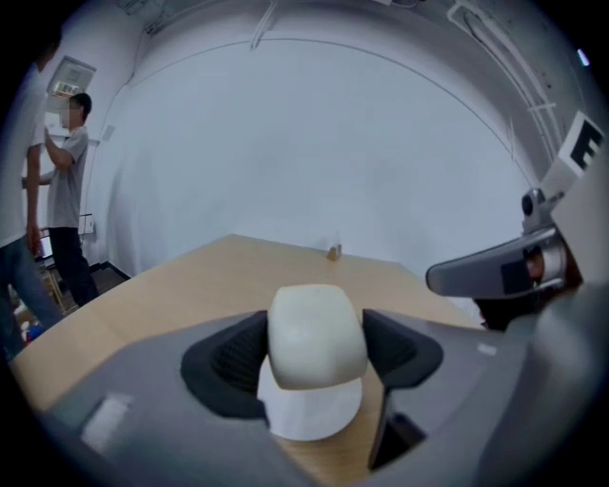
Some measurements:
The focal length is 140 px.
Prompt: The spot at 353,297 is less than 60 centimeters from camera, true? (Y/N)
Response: Y

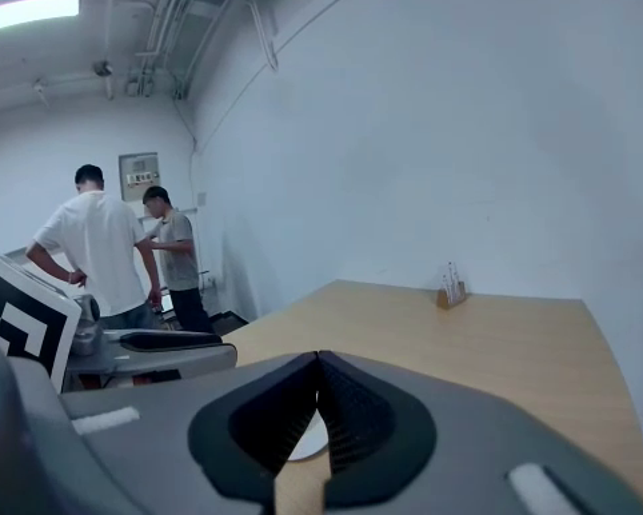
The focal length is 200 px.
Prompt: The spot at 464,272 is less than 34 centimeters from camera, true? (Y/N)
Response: N

